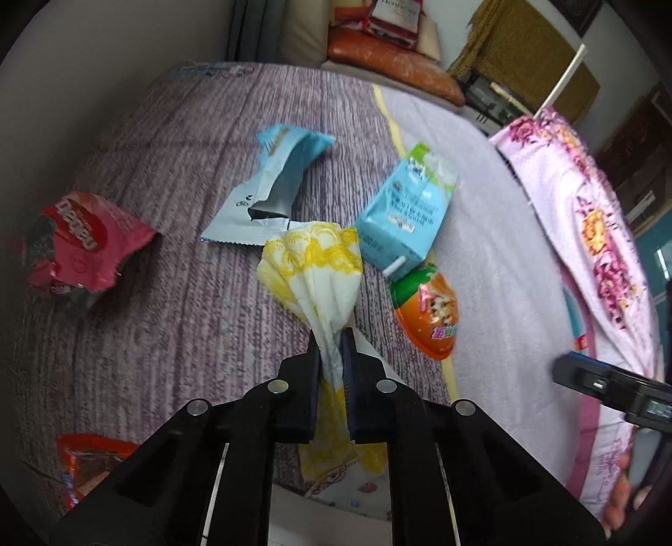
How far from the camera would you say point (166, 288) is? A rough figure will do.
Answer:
13 cm.
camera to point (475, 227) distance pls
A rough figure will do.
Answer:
23 cm.
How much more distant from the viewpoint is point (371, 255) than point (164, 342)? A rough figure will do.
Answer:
5 cm.
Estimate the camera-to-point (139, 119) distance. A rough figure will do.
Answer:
18 cm.
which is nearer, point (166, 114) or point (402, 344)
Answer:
Point (402, 344).
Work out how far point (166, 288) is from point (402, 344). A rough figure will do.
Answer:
15 cm.
